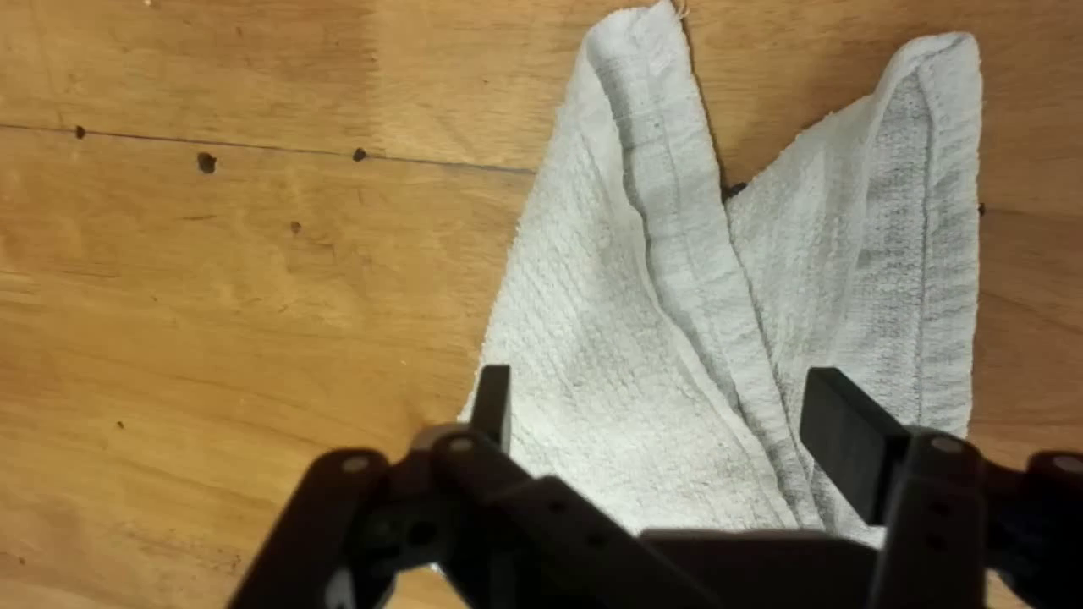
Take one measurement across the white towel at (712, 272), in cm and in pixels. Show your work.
Actual size ≈ 15.2 cm
Edges: (512, 250), (976, 302)
Size in the image = √((976 − 512)² + (302 − 250)²) = 467 px
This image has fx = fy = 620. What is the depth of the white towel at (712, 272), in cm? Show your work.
Depth = focal length × actual size / size in the image = 620 × 15.2 / 467 = 20.2 cm
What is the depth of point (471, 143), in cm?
22.6
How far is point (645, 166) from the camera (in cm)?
20.8
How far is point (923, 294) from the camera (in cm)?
19.4
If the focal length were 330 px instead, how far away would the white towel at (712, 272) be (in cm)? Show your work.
Depth = focal length × actual size / size in the image = 330 × 15.2 / 467 = 10.7 cm
